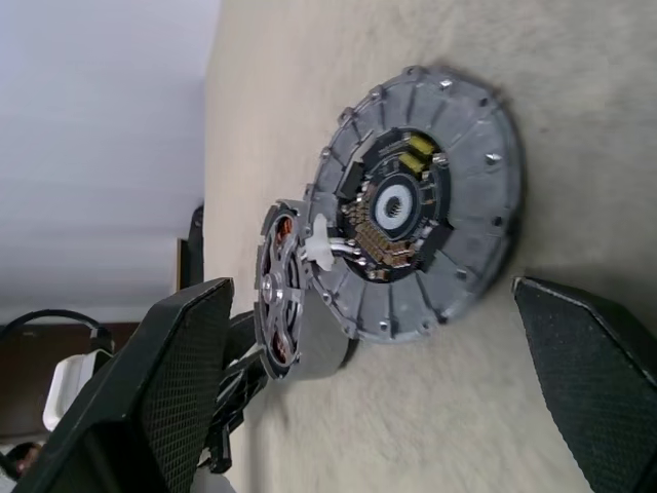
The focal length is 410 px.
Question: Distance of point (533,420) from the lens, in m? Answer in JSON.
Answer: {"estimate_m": 0.095}

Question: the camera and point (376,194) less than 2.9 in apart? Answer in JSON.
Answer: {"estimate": false}

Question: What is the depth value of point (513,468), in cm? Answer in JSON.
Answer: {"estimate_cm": 9.9}

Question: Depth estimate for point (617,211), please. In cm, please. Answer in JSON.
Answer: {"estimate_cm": 8.2}

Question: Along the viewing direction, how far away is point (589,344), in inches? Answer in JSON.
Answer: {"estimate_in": 2.8}

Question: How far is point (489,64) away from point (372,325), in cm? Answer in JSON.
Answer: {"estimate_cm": 8.4}

